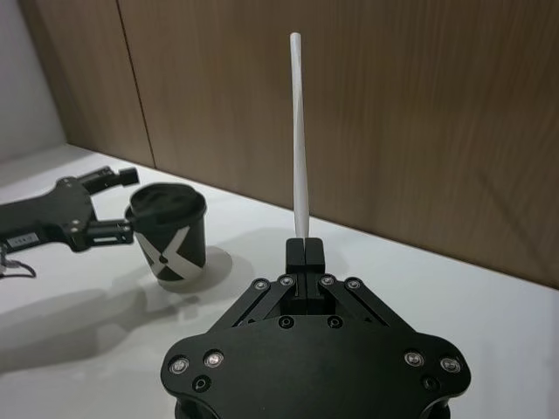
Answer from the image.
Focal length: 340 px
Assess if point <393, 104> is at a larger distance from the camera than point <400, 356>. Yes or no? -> yes
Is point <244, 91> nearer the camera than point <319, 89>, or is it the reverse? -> In the depth comparison of point <244, 91> and point <319, 89>, the closer one is point <319, 89>.
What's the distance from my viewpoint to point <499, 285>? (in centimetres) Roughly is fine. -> From the viewpoint of this photo, point <499, 285> is 38 cm away.
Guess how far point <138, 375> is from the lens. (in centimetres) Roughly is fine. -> From the lens, point <138, 375> is about 31 cm away.
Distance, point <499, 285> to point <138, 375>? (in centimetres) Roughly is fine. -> The straight-line distance between point <499, 285> and point <138, 375> is 39 cm.
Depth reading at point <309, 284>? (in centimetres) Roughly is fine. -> Point <309, 284> is at a depth of 16 cm.
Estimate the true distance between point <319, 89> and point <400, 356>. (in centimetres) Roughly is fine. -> Going straight from point <319, 89> to point <400, 356> covers 39 cm.
